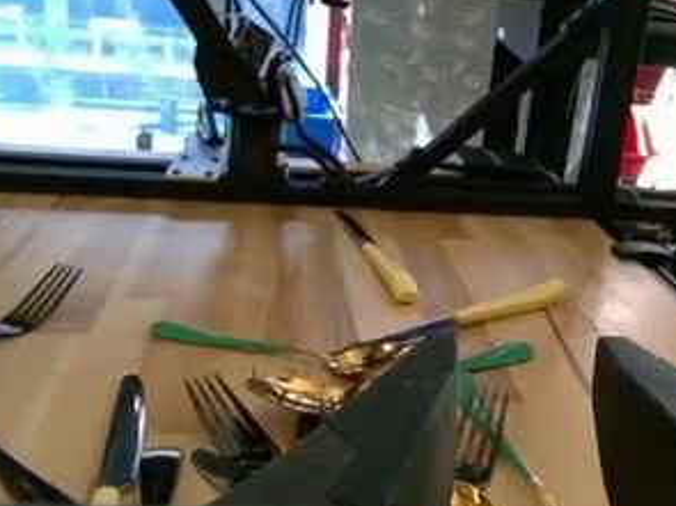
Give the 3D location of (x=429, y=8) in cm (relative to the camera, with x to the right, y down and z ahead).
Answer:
(19.1, -50.5, 151.2)

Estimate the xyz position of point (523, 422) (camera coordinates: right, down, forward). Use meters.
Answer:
(0.109, 0.100, 0.425)

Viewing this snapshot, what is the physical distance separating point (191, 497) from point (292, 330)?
0.170 metres

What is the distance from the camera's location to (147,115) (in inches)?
122.28

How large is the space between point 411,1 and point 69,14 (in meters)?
1.894

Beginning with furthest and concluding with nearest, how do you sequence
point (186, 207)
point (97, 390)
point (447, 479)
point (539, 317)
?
1. point (186, 207)
2. point (539, 317)
3. point (97, 390)
4. point (447, 479)

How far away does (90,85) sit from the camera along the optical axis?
3071 millimetres

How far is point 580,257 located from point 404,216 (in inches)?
7.25

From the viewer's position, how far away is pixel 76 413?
0.425 metres

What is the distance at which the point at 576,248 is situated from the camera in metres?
0.693

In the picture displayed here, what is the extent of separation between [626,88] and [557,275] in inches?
9.22

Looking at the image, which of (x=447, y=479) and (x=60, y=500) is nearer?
(x=447, y=479)

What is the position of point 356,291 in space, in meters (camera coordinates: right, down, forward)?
(0.016, 0.030, 0.577)

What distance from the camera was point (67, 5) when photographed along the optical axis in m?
2.962

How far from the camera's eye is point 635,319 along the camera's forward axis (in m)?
0.553

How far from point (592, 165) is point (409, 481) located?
75.3 centimetres

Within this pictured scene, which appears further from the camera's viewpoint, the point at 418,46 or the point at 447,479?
the point at 418,46

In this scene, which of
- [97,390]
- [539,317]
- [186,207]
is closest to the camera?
[97,390]

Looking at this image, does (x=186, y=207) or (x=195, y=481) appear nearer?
(x=195, y=481)

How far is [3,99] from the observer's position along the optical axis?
3.095 metres

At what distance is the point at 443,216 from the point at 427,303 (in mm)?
213

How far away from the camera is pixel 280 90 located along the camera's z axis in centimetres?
73.5

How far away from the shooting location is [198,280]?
58.3 cm
